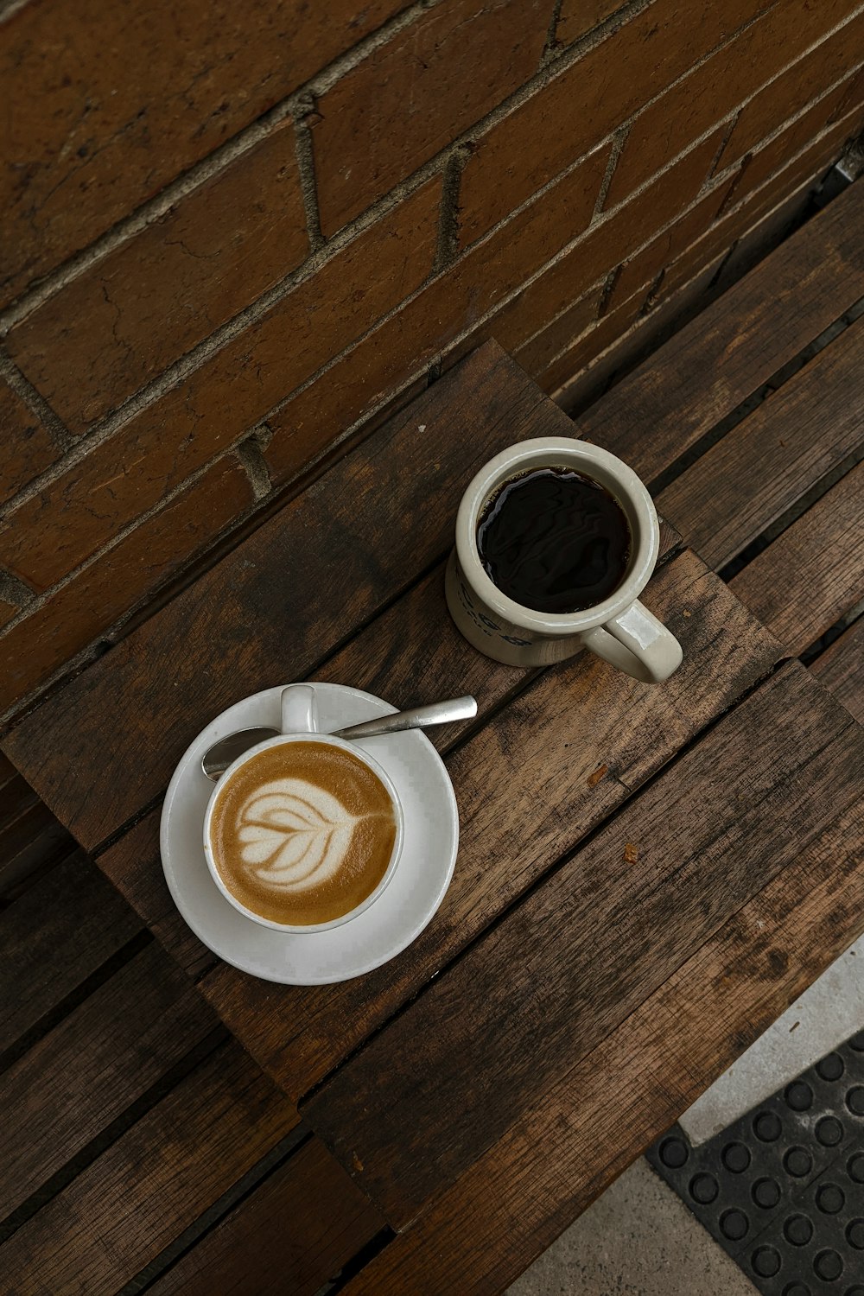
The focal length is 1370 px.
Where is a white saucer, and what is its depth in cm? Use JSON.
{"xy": [370, 924], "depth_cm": 65.6}
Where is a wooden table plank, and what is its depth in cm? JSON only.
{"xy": [519, 810], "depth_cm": 68.7}
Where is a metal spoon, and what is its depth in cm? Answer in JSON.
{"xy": [367, 728], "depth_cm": 65.7}
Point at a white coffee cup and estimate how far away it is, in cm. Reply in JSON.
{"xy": [302, 733], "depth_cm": 62.4}
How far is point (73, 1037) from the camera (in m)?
0.871
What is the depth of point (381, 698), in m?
0.690
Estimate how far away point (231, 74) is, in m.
0.518
